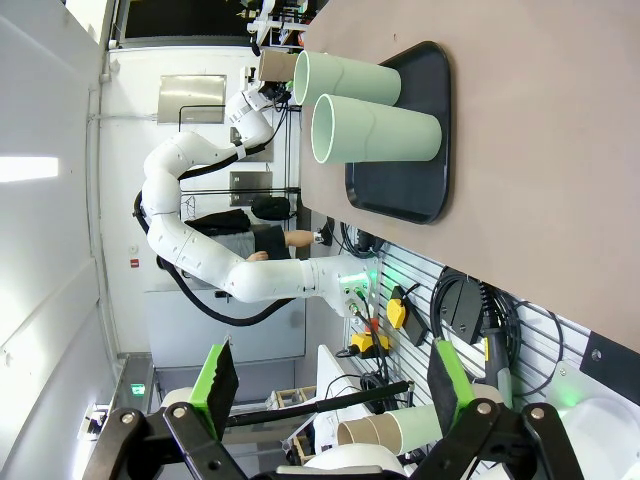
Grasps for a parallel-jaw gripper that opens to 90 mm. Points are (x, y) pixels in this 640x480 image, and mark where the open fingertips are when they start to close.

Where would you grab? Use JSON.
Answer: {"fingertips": [[421, 65], [423, 36]]}

